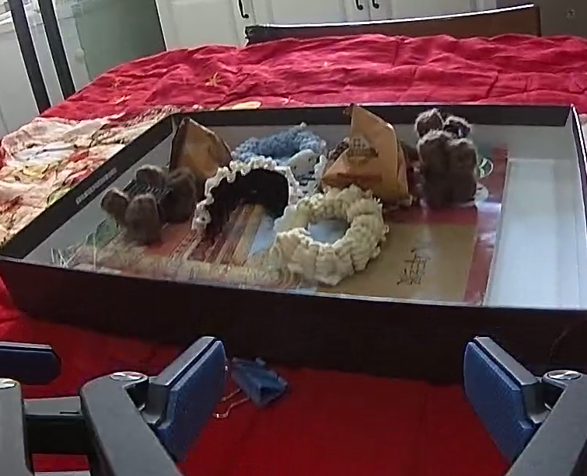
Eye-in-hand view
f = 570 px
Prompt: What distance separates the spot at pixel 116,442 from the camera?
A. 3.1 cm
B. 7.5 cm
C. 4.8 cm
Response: B

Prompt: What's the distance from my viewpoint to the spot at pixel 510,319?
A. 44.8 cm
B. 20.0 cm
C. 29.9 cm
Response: B

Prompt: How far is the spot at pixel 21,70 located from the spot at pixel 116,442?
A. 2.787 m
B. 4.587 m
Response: A

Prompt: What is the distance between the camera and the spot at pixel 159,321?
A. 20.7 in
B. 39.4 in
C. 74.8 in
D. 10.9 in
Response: D

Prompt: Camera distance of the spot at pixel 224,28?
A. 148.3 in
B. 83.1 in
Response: B

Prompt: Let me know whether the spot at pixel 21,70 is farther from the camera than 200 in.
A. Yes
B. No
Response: B

